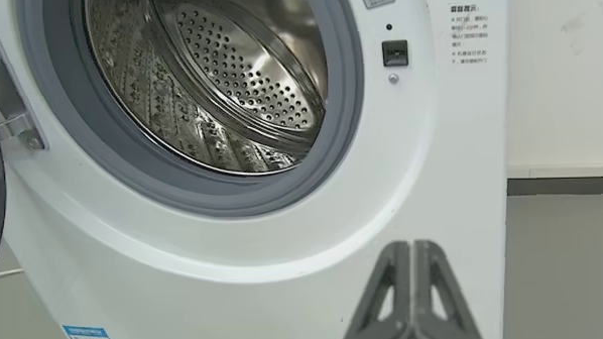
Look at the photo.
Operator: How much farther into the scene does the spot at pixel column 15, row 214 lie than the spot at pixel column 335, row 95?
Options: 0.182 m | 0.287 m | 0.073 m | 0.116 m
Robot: 0.182 m
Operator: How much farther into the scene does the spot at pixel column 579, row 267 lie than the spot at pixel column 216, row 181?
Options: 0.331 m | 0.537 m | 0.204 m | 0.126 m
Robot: 0.204 m
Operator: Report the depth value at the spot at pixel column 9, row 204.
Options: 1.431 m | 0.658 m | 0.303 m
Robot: 0.658 m
